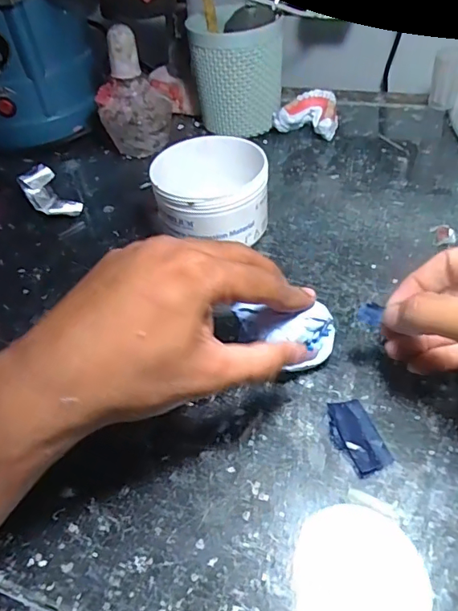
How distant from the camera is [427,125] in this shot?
522 millimetres

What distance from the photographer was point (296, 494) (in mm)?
259

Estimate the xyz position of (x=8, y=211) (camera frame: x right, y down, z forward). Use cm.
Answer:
(-21.1, -9.1, 46.8)

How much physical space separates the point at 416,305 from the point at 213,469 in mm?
141

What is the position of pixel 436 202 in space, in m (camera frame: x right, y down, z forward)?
(0.182, -0.090, 0.427)

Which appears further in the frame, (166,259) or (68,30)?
(68,30)

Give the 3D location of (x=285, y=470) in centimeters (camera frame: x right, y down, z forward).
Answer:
(3.1, 9.1, 26.9)

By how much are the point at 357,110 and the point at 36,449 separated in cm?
50.5

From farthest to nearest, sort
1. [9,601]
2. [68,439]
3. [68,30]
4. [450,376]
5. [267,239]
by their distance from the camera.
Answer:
[68,30]
[267,239]
[450,376]
[9,601]
[68,439]

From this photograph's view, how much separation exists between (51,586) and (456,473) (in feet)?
0.701

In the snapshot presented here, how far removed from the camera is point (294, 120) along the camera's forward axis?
20.40 inches

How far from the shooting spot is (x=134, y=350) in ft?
0.686

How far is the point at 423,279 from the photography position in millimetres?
282

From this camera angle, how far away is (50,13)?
1.610ft

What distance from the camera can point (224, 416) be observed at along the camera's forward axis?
0.296 meters

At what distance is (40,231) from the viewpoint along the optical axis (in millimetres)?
447

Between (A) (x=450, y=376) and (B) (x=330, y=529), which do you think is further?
(B) (x=330, y=529)

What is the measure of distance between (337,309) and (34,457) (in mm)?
222

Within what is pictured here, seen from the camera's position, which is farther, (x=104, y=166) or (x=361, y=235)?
(x=104, y=166)

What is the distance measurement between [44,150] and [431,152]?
0.409 meters

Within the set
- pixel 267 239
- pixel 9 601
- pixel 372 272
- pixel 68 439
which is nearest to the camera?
pixel 68 439

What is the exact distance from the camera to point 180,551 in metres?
0.244

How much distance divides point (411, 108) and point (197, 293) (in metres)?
0.455
